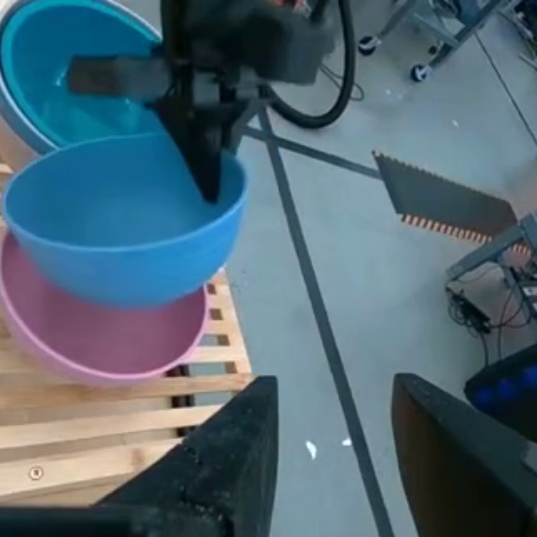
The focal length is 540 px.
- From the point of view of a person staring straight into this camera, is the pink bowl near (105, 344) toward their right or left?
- right
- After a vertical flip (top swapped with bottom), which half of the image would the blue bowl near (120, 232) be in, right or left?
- left
